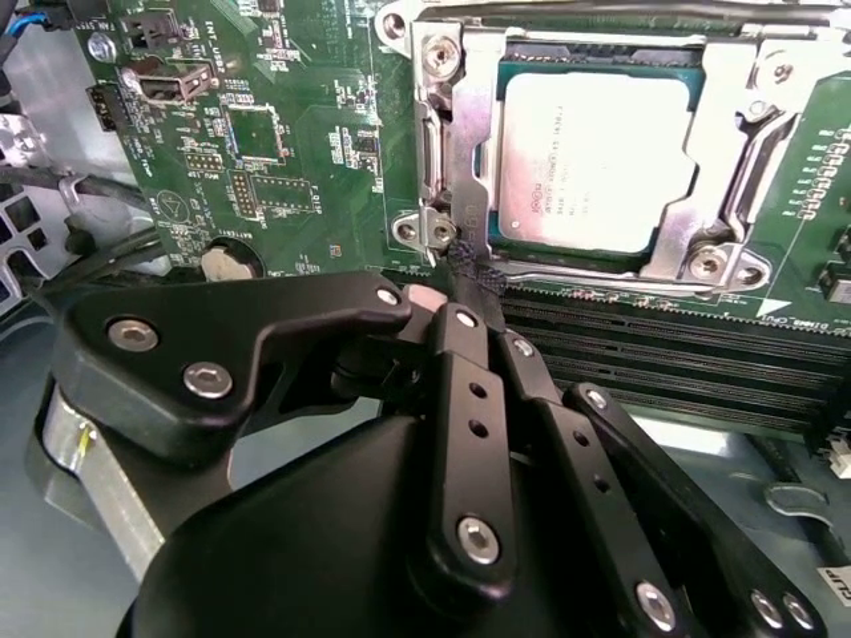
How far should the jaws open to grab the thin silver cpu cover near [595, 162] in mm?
~43 mm

